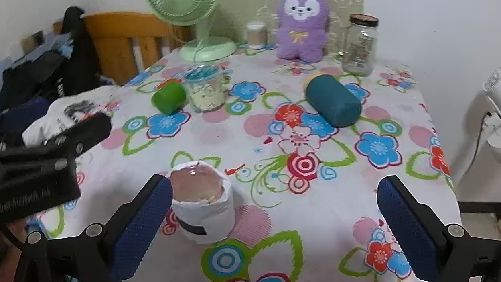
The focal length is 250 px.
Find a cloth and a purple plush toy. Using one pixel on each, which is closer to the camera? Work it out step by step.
Cloth: at (312, 267), depth ≈ 21.7 cm
Purple plush toy: at (301, 36), depth ≈ 60.9 cm
Comparison: 21.7 < 60.9
Closer to the camera: cloth
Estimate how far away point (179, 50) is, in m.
0.733
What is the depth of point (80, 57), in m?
0.803
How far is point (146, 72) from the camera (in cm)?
61.1
